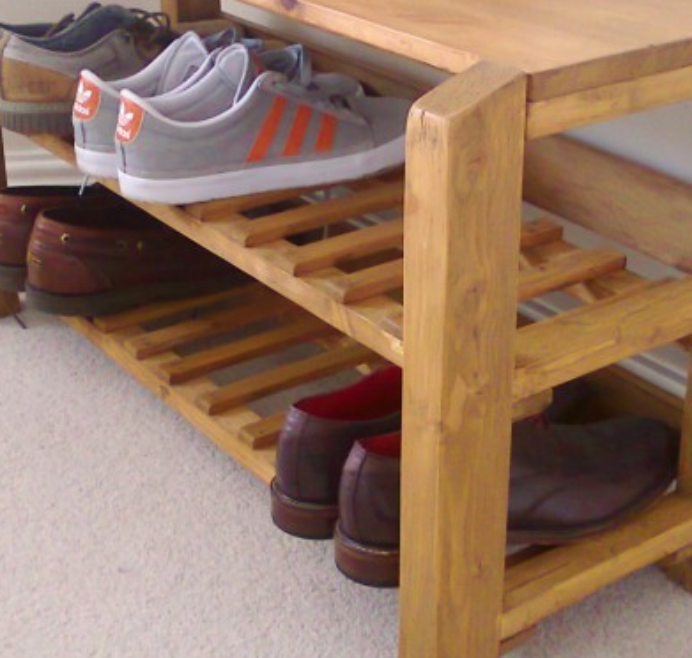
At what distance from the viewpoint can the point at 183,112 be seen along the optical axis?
1447 mm

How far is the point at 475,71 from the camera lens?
3.32ft

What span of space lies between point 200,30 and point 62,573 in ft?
2.67

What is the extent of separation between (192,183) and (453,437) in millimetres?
470

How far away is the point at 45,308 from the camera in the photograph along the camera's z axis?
1709mm

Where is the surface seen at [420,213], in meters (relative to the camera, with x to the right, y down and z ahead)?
(0.06, -0.09, 1.02)

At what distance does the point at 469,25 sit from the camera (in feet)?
3.68

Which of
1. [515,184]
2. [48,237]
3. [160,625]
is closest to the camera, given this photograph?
[515,184]

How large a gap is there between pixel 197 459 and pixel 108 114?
430mm

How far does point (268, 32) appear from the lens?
1887mm

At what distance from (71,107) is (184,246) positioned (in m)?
0.25

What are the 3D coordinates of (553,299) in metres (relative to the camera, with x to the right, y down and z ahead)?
(0.26, -0.04, 1.70)

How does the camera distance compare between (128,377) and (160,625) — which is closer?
(160,625)

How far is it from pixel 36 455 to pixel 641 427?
715mm

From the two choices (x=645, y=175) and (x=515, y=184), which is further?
(x=645, y=175)

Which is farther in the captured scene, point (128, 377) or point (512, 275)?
point (128, 377)

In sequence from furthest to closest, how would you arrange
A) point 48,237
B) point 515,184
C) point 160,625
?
point 48,237 → point 160,625 → point 515,184

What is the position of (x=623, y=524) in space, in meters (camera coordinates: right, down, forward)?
(0.27, 0.19, 1.33)

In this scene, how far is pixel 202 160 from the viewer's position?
55.1 inches

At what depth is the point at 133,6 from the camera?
7.28 ft

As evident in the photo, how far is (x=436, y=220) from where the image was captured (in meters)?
1.01

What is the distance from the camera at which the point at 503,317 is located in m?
1.07

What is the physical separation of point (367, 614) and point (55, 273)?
61 cm
